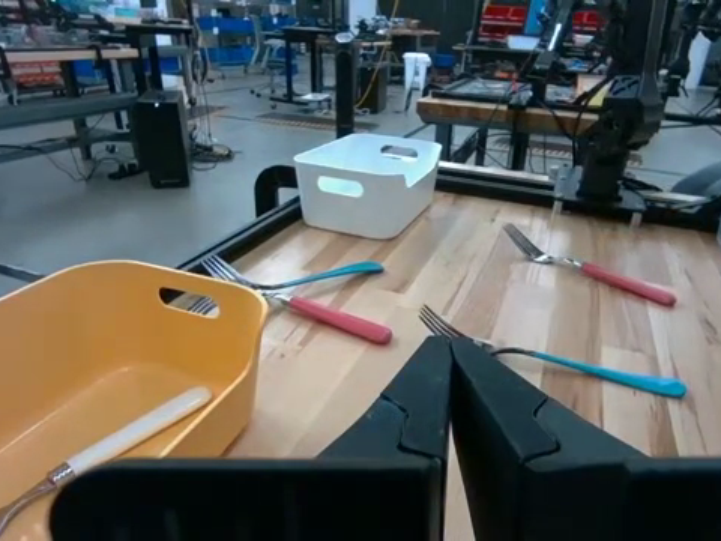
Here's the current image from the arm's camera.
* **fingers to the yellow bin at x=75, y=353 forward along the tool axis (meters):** 0.174
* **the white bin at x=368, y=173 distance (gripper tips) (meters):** 0.443
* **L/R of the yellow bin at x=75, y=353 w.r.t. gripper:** left
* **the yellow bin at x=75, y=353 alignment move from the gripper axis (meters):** 0.222 to the left, 0.096 down
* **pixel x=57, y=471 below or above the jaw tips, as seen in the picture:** below
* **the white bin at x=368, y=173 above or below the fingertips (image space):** above
